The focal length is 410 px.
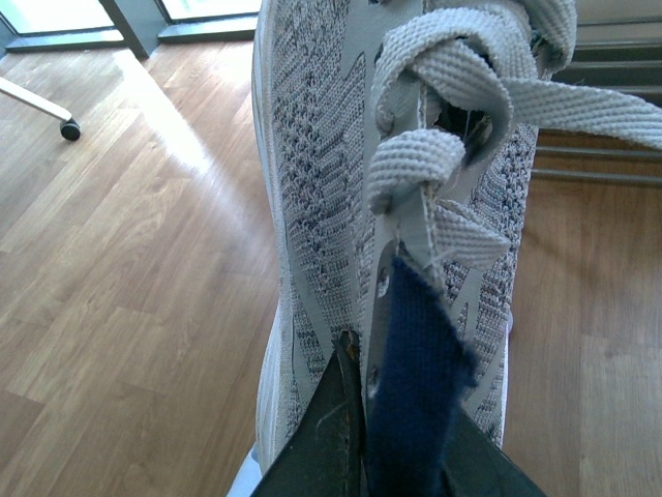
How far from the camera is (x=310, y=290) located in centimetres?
10.5

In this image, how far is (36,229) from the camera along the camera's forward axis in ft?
3.325

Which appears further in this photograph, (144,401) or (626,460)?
(144,401)

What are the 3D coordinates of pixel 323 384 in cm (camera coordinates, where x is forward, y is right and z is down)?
(7.6, -0.1, 2.4)

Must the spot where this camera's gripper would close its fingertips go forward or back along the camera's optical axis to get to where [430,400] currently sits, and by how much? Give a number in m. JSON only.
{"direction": "back", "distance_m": 0.040}

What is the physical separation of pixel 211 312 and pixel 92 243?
0.396 meters

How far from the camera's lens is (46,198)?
107.8 centimetres

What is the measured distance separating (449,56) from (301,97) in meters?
0.050

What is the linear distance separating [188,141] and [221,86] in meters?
0.244

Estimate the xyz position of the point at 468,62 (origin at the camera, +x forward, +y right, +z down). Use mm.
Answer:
(65, 22, -30)

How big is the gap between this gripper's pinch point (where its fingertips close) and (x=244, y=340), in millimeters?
646

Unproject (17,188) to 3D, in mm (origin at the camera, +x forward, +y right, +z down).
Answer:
(1124, -862, -180)

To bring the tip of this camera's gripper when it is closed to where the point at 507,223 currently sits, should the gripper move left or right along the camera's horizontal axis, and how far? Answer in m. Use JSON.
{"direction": "right", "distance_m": 0.034}

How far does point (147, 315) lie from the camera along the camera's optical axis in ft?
2.613

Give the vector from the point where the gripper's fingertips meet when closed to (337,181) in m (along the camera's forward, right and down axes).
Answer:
(0.003, -0.007, -0.040)

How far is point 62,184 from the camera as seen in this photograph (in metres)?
1.099

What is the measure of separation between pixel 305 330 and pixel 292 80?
0.067 meters

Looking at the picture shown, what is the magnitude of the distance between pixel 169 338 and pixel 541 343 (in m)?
0.625

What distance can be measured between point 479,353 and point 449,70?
6.4 centimetres

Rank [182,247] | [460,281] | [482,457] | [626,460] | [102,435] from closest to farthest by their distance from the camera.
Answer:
[482,457]
[460,281]
[626,460]
[102,435]
[182,247]

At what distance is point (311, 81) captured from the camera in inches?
4.17

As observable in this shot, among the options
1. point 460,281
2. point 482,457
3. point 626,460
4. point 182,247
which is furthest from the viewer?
point 182,247

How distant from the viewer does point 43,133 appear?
1275mm

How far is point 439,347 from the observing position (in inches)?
2.22

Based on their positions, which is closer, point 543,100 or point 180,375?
point 543,100

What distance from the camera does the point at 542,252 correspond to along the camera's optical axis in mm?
682
